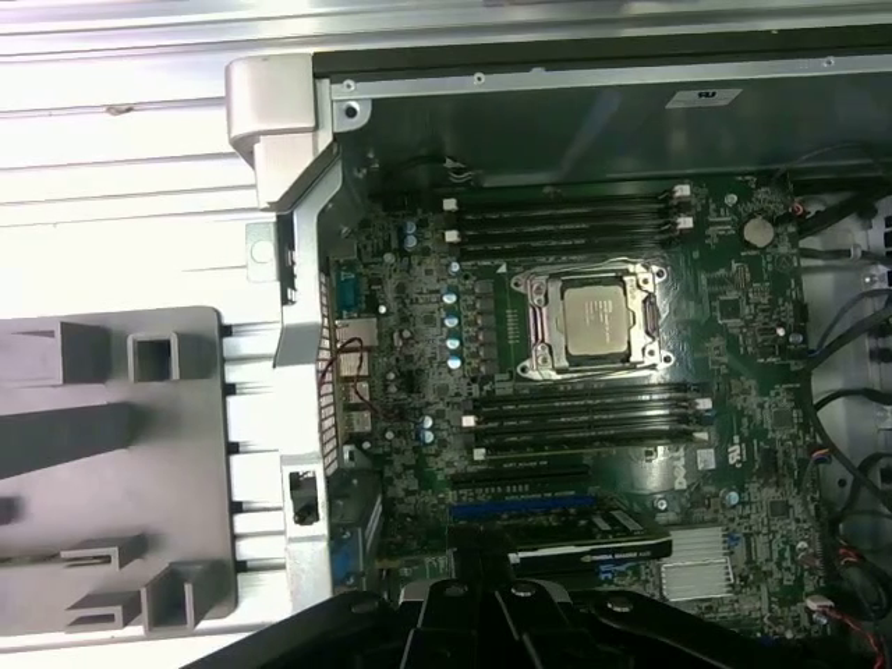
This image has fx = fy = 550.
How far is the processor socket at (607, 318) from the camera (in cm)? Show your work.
Physical size ≈ 8.3 cm
Edges: (530, 325), (658, 314)
Size in the image = sqrt((658 - 530)^2 + (325 - 314)^2) = 128 px
Distance from the camera = focal length * physical size / size in the image = 550 * 8.3 / 128 = 35.7 cm
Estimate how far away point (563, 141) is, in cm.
29.1
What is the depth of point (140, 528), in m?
0.361
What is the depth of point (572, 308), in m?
0.352
